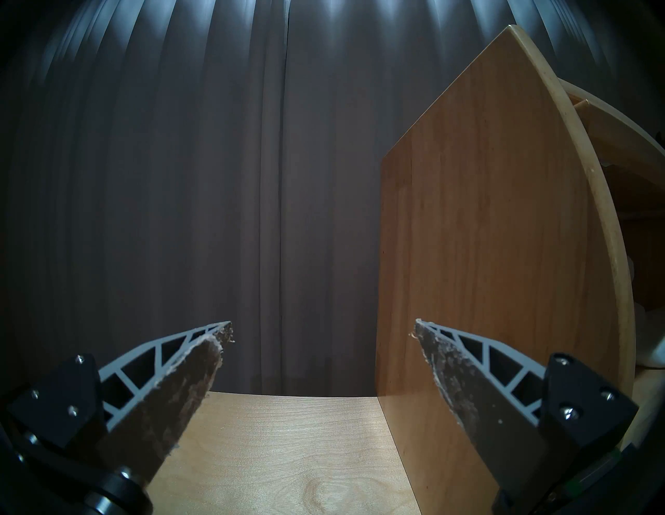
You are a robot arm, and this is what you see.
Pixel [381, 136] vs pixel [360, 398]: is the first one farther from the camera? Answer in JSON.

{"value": true}

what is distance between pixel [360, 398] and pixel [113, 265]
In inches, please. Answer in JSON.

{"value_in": 42.1}

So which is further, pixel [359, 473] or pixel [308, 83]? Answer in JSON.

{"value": "pixel [308, 83]"}

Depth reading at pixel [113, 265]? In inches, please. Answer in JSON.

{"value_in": 35.7}

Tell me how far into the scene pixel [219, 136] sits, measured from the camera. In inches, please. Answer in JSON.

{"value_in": 35.5}

